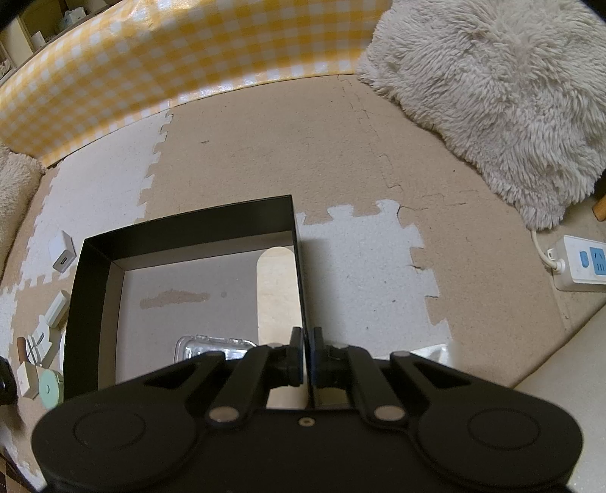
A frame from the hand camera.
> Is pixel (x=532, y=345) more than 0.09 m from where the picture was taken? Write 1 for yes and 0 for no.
1
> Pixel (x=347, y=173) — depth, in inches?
11.3 in
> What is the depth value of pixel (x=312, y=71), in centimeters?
38.4 cm
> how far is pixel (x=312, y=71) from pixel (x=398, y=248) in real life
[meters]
0.339 m
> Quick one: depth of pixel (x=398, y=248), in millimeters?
245 mm
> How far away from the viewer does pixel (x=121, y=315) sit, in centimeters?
23.4 cm
